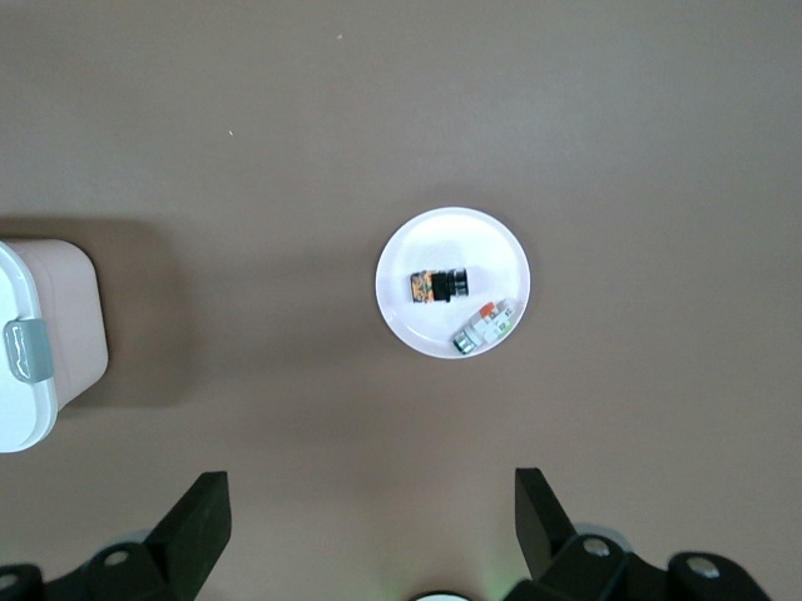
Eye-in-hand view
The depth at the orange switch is 23 in.
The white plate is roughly 7 in across.
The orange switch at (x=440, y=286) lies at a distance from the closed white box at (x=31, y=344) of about 17 in.
